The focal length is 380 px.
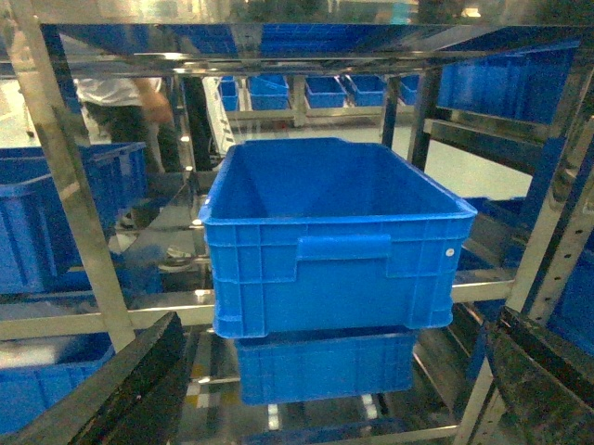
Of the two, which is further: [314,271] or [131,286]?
[131,286]

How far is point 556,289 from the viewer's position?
0.683m

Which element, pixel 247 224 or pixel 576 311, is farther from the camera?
pixel 576 311

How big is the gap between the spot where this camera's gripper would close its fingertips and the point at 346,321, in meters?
0.393

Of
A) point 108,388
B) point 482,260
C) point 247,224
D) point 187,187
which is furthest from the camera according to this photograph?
point 187,187

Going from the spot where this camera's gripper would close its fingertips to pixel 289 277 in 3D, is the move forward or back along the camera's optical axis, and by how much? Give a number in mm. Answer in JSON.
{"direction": "forward", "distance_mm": 338}

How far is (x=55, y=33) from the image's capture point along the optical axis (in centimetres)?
38.7

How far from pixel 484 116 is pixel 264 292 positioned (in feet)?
2.486

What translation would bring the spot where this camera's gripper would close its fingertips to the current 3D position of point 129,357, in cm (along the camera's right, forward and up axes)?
(-4.5, -2.3, -0.3)

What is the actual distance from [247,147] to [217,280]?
42.7cm

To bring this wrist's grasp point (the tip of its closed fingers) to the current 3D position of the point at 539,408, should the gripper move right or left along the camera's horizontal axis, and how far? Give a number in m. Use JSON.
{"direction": "right", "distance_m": 0.043}

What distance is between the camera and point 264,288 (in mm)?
441

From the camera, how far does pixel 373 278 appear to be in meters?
0.451

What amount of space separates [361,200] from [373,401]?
1.584 feet

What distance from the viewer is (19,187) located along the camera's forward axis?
20.05 inches

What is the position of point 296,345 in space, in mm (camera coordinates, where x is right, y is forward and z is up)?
(-18, 803, -242)

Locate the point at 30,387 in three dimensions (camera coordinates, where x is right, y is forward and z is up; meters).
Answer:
(-0.555, 0.759, -0.316)

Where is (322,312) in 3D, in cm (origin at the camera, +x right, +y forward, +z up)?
(2.1, 46.7, -10.0)

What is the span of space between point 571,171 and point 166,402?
613 millimetres

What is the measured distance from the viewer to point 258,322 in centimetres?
46.2

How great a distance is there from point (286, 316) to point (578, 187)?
502 millimetres

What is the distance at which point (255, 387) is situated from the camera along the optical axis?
32.96 inches

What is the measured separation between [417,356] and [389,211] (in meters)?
0.537

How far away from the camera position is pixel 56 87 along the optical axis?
387 millimetres

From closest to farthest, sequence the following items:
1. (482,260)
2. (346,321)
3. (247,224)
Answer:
1. (247,224)
2. (346,321)
3. (482,260)

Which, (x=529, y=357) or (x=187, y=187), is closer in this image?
(x=529, y=357)

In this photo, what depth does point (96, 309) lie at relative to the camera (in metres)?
0.550
